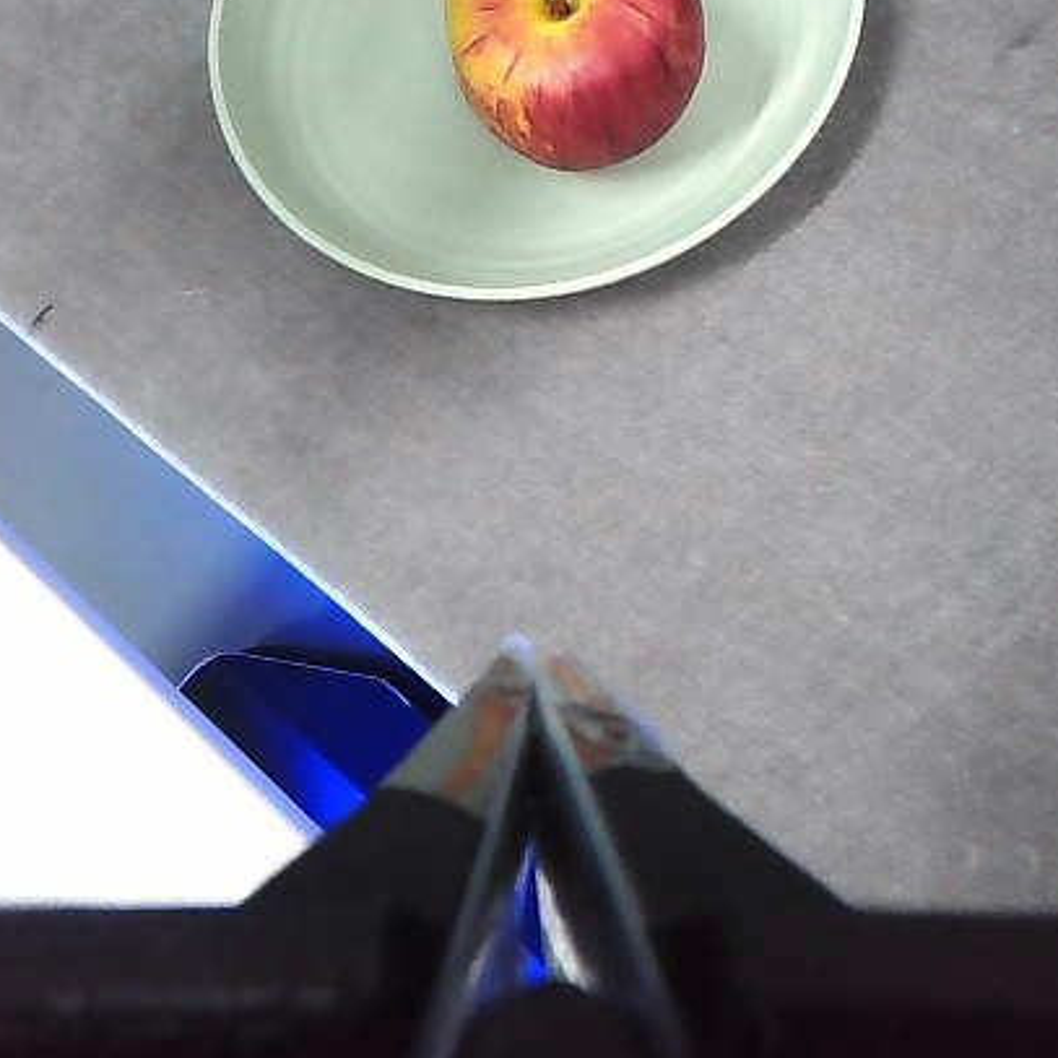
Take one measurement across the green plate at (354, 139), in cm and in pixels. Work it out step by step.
Real size ≈ 19.1 cm
Edge pixels: (211, 66), (848, 66)
Size in the image = 848 - 211 = 637 px
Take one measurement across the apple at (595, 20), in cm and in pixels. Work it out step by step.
Real size ≈ 6.7 cm
Edge pixels: (450, 50), (698, 0)
Size in the image = √((698 - 450)² + (50 - 0)²) = 253 px
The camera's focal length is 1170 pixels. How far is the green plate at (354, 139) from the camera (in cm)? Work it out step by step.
Distance = focal length · real size / size in the image = 1170 · 19.1 / 637 = 35.1 cm
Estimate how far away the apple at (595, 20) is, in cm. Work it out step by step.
Distance = focal length · real size / size in the image = 1170 · 6.7 / 253 = 31.0 cm
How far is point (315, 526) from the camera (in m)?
0.339
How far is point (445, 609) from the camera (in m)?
0.326
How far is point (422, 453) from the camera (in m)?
0.342
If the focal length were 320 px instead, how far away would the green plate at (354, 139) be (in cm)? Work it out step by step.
Distance = focal length · real size / size in the image = 320 · 19.1 / 637 = 9.6 cm
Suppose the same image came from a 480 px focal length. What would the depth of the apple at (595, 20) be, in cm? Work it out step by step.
Distance = focal length · real size / size in the image = 480 · 6.7 / 253 = 12.7 cm
